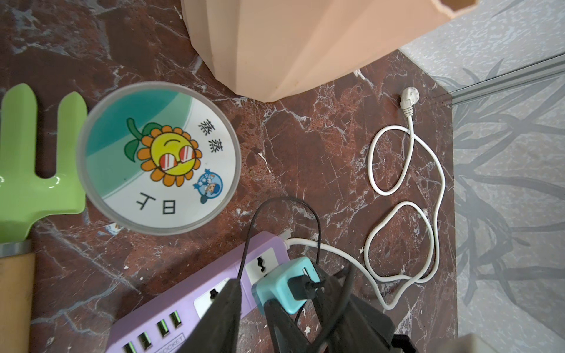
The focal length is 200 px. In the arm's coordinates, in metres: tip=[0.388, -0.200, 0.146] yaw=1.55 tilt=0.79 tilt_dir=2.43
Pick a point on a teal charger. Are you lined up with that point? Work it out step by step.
Teal charger: pixel (284, 286)
Where the gripper would land, going straight down: (211, 240)
Error right in the picture ≈ 0.030 m
Error up in the picture ≈ -0.020 m
Picture right, in the arm's axes = (cos(yaw), sin(yaw)) = (cos(1.55), sin(1.55)) = (0.021, 1.000)
Picture up, in the arm's axes = (-sin(yaw), cos(yaw)) = (-1.000, 0.021)
Move = error right × picture right + error up × picture up = 0.030 × (0.021, 1.000) + (-0.020) × (-1.000, 0.021) = (0.021, 0.030) m
Target = tip + move = (0.388, -0.200) + (0.021, 0.030) = (0.409, -0.170) m
Distance to move = √(0.021² + 0.030²) = 0.037 m
Lined up (within 0.02 m)? 0.037 ≥ 0.02, so no
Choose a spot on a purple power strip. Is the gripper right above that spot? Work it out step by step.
Purple power strip: pixel (183, 299)
Where the gripper would land, going straight down: (211, 240)
Error right in the picture ≈ -0.028 m
Error up in the picture ≈ -0.037 m
Picture right, in the arm's axes = (cos(yaw), sin(yaw)) = (cos(1.55), sin(1.55)) = (0.021, 1.000)
Picture up, in the arm's axes = (-sin(yaw), cos(yaw)) = (-1.000, 0.021)
Move = error right × picture right + error up × picture up = -0.028 × (0.021, 1.000) + (-0.037) × (-1.000, 0.021) = (0.036, -0.029) m
Target = tip + move = (0.388, -0.200) + (0.036, -0.029) = (0.424, -0.229) m
Distance to move = √(0.036² + (-0.029)²) = 0.046 m
Lined up (within 0.02 m)? 0.046 ≥ 0.02, so no
